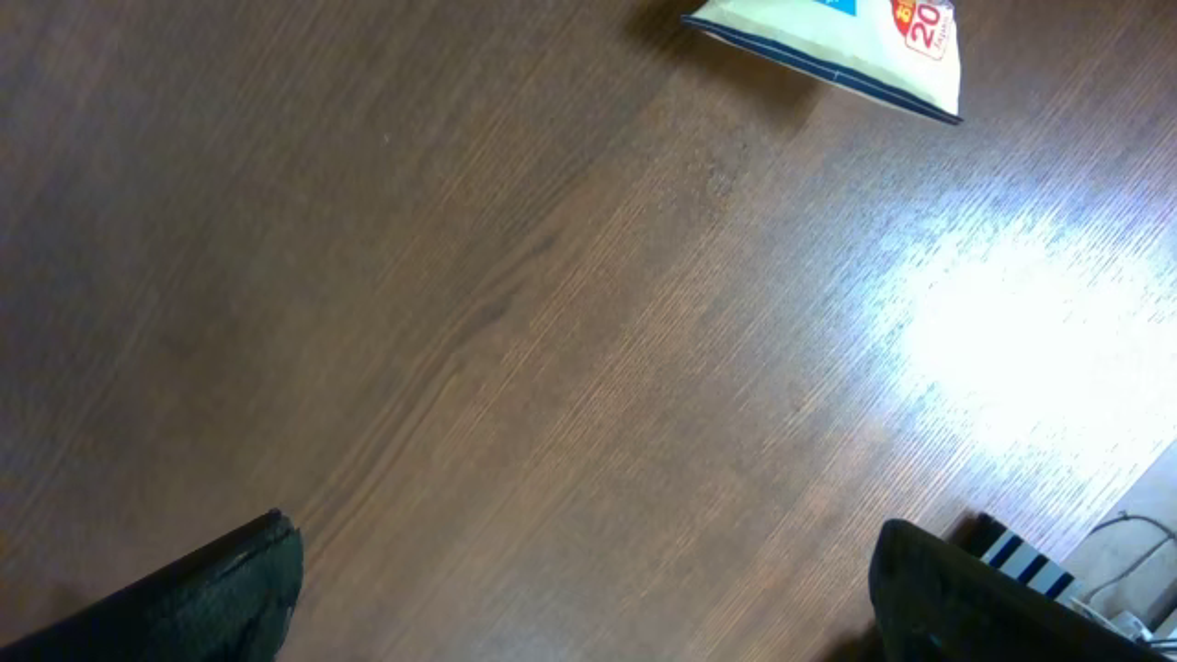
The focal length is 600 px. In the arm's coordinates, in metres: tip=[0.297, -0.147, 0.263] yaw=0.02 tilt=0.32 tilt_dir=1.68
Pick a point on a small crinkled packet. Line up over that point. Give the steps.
Small crinkled packet: at (872, 45)
Where the gripper would land: (597, 338)
Offset right in the picture ~ 0.126 m
Offset up in the picture ~ 0.147 m
Picture right, in the arm's axes = (cos(yaw), sin(yaw)) = (cos(0.02), sin(0.02)) = (1.000, 0.020)
Picture up, in the arm's axes = (-sin(yaw), cos(yaw)) = (-0.020, 1.000)
Move = offset right * picture right + offset up * picture up = 0.126 * (1.000, 0.020) + 0.147 * (-0.020, 1.000) = (0.123, 0.150) m
New position = tip + move = (0.297, -0.147) + (0.123, 0.150) = (0.420, 0.003) m
Distance to move = sqrt(0.123**2 + 0.150**2) = 0.194 m
Lined up before the move (within 0.02 m)? 0.194 >= 0.02, so no
